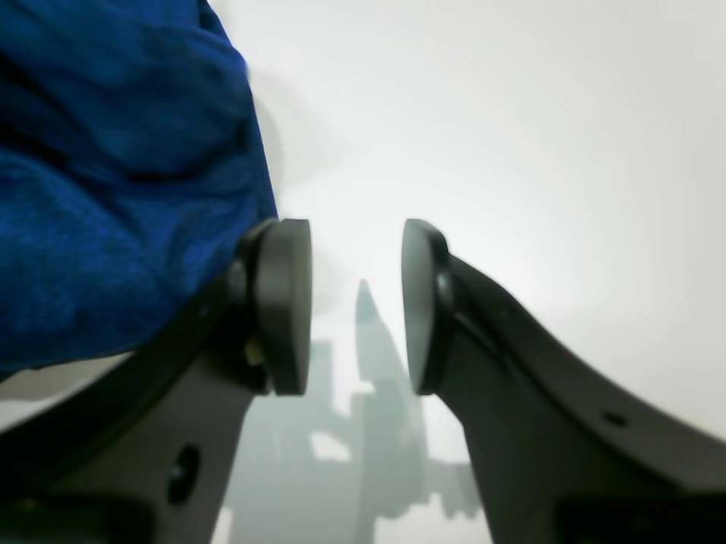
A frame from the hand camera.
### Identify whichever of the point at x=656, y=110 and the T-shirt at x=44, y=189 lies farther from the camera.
The point at x=656, y=110.

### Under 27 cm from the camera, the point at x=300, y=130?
Yes.

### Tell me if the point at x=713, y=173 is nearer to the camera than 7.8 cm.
No.

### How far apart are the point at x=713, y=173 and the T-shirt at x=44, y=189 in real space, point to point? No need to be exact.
~27 cm.

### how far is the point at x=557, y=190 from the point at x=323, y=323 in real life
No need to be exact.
~12 cm.

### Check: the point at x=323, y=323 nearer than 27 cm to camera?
Yes.

